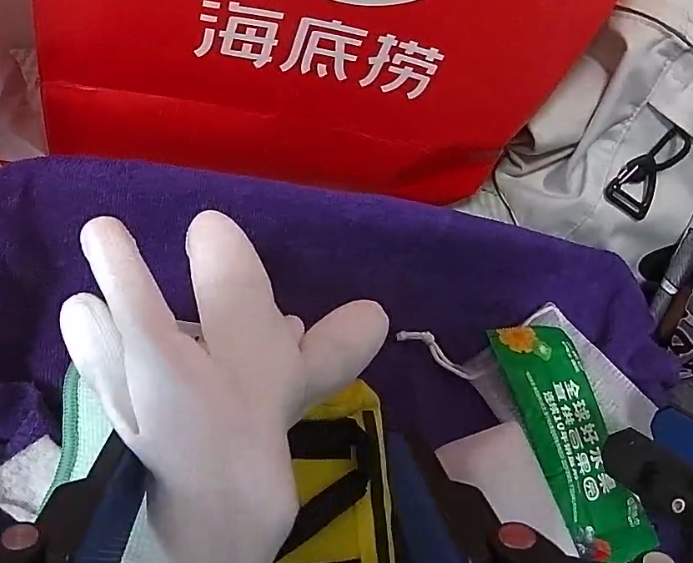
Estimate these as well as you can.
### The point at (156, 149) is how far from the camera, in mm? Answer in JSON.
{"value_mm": 215}

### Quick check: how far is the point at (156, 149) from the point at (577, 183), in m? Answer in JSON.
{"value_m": 0.233}

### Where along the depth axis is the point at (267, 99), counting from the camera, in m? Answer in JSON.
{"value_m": 0.202}

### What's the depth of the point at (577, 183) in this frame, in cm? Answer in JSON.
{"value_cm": 28.1}

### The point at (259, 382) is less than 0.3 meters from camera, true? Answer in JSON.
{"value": true}

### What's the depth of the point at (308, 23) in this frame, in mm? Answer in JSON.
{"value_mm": 173}

